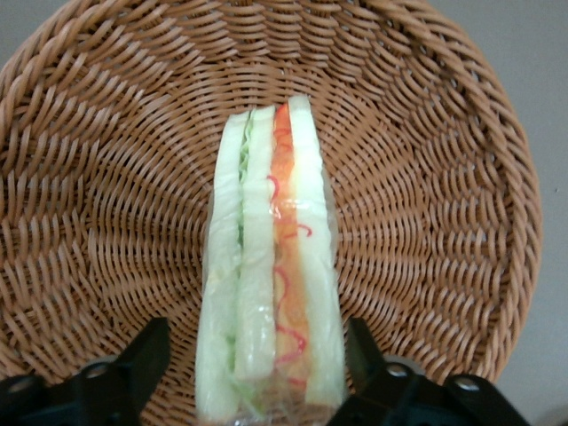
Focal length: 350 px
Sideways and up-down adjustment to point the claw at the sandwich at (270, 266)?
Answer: Right 0.6 centimetres, up 3.9 centimetres
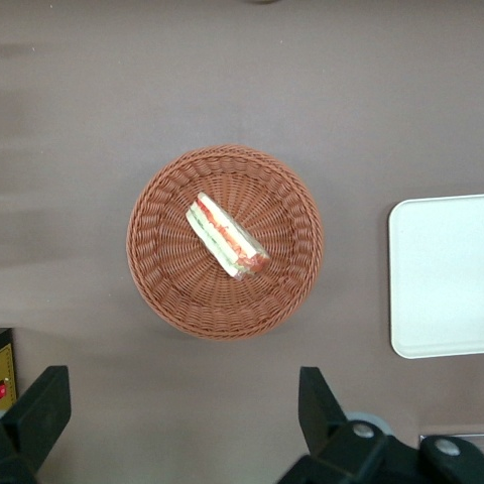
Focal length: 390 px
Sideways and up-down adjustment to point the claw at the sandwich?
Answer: Right 2.9 centimetres, up 0.3 centimetres
